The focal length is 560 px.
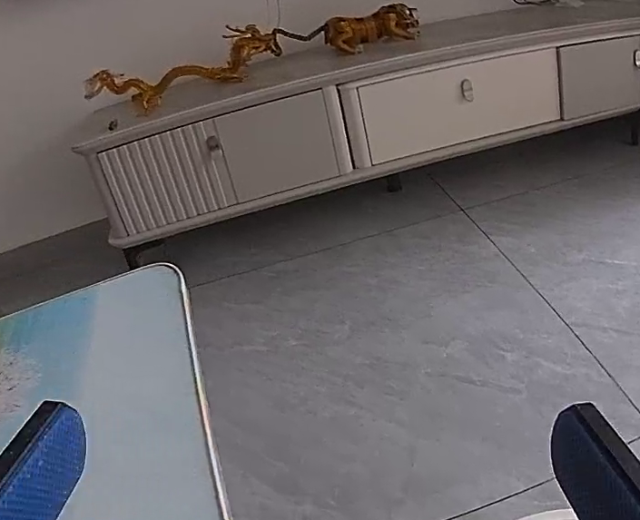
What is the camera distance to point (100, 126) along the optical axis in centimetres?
127.2

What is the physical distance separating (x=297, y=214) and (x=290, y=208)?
0.164 feet

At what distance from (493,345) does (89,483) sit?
81.5 centimetres

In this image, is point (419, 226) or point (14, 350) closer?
point (14, 350)

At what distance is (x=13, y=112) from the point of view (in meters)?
1.38

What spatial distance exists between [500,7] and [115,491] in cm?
166.8

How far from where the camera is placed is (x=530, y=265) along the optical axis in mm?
1149

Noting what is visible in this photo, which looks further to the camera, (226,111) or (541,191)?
(541,191)

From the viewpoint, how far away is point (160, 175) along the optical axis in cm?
127.4

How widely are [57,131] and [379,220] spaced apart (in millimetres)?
936

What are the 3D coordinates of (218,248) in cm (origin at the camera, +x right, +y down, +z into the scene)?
(-27.1, -3.1, 147.6)

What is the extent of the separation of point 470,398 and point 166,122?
2.861 feet

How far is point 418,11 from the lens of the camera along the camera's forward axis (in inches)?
58.54

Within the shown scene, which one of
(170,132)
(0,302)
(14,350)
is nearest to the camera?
(14,350)

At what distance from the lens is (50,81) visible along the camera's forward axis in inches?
53.45

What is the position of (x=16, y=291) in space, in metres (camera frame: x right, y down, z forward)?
(-0.934, 0.101, 1.543)

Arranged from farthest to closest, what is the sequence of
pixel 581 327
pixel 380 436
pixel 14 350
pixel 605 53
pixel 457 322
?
pixel 605 53, pixel 457 322, pixel 581 327, pixel 380 436, pixel 14 350

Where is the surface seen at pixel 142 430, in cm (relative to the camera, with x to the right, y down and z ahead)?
(-11.5, 11.1, 33.9)

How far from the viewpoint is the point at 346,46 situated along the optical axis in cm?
133.6

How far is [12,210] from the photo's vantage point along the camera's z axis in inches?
60.35

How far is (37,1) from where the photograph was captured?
48.90 inches

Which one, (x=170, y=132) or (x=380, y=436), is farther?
(x=170, y=132)

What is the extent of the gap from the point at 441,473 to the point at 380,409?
0.555 feet
